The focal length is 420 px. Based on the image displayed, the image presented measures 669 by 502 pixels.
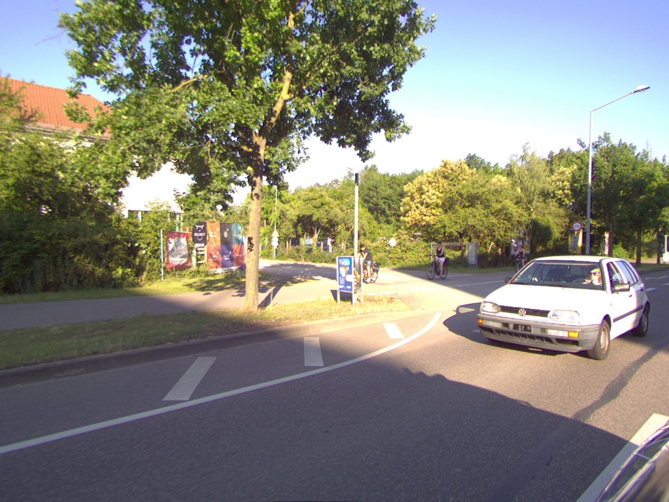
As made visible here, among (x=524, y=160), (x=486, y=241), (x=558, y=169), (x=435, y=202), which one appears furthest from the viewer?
(x=524, y=160)

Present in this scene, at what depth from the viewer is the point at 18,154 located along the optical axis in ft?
40.5

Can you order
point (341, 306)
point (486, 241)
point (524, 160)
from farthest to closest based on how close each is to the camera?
point (524, 160), point (486, 241), point (341, 306)

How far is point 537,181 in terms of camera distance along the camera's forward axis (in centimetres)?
5300

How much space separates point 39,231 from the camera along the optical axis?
1187 centimetres

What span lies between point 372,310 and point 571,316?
4005mm

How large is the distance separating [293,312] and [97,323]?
12.2 feet

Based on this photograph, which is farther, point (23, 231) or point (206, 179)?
point (23, 231)

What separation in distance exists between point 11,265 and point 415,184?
31.7 m

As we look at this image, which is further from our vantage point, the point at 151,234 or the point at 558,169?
the point at 558,169

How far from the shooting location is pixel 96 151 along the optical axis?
6.48 metres

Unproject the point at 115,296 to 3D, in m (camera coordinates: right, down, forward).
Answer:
(-5.80, 1.15, 10.69)

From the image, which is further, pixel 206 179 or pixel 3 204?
pixel 3 204

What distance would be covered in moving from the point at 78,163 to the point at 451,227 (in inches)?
1128

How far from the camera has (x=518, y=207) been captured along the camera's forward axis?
101ft

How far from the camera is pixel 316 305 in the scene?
10.0 metres

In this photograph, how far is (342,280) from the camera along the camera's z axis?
1088cm

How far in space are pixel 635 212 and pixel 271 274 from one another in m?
32.3

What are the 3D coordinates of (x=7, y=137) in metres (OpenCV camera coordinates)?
(-11.97, -4.01, 14.54)

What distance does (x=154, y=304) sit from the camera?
9.66 metres

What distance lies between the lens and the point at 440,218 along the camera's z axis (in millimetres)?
34154

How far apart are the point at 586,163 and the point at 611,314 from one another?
25.9 m

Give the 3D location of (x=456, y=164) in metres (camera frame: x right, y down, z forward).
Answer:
(10.47, -7.19, 36.28)
